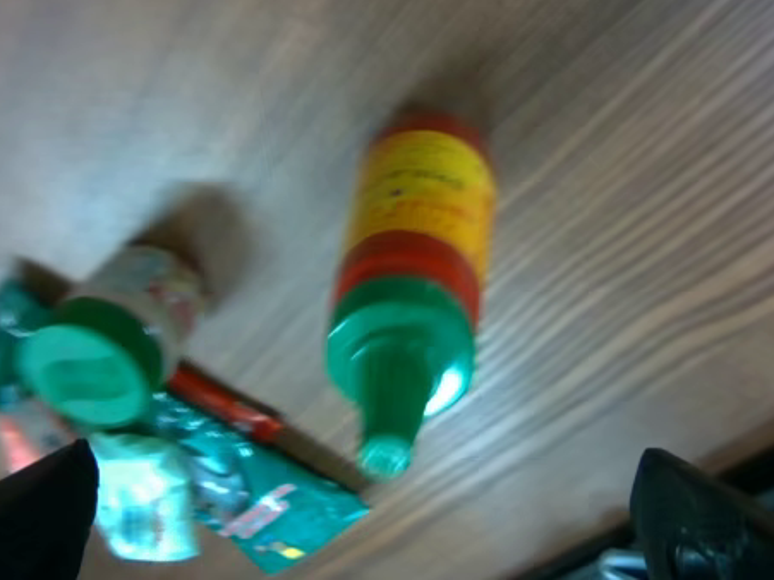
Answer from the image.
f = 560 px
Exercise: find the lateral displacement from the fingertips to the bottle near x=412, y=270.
right: 1.3 centimeters

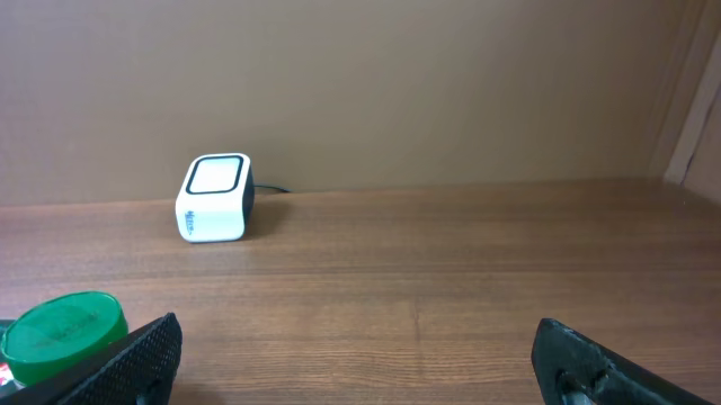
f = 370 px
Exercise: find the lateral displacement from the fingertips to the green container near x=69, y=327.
left: 19.7 centimeters

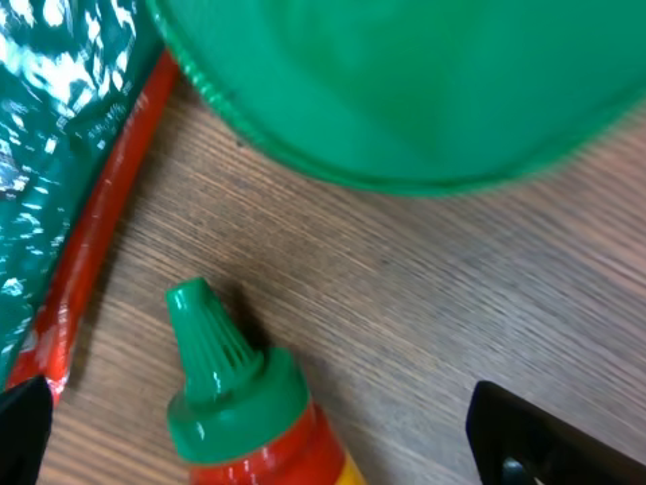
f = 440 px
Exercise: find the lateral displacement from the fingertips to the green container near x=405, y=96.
right: 4.2 centimeters

